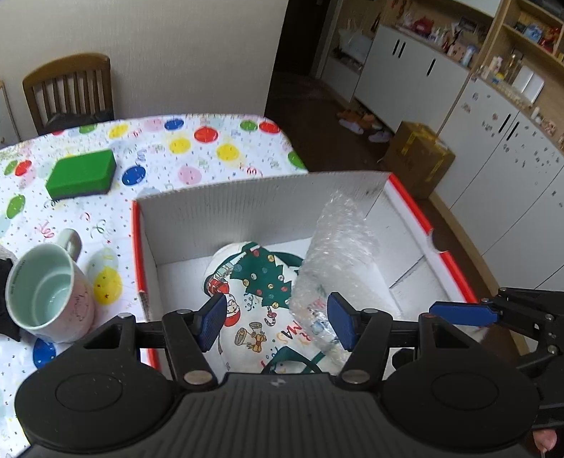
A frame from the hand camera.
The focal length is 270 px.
**Question:** What's the camera depth reading for point column 241, row 278? Answer in m.
**Answer:** 0.23 m

**Question:** What's the camera depth reading for point column 468, row 51? Answer in m.
**Answer:** 1.14 m

**Question:** What's the camera depth reading for point column 353, row 59? Answer in m.
**Answer:** 2.15 m

**Question:** What's the camera depth reading for point column 415, row 69? Answer in m.
**Answer:** 1.50 m

